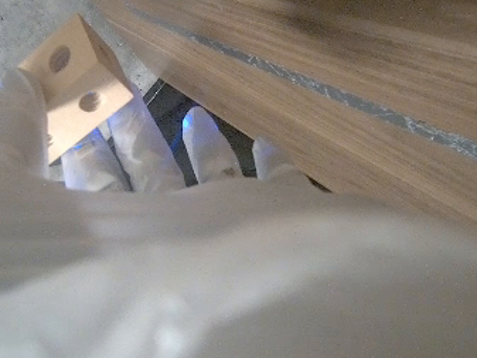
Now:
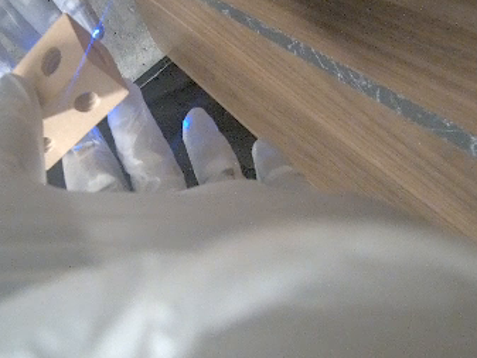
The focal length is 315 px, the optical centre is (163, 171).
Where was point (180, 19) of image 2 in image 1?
[161, 47]
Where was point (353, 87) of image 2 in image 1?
[309, 89]
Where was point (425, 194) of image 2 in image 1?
[397, 172]
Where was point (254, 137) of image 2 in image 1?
[251, 139]
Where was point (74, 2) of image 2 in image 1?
hidden
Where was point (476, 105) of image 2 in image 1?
[400, 94]
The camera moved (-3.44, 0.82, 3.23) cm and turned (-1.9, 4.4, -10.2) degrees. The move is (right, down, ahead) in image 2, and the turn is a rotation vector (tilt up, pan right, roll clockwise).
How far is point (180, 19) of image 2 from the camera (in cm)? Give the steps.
In image 1: (161, 47)
Lens distortion: small, but non-square pixels can throw off triangulation
Depth by eye ≈ 49.9 cm
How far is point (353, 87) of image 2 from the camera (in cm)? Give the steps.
In image 1: (309, 89)
Lens distortion: small, but non-square pixels can throw off triangulation
Depth by eye ≈ 25.3 cm
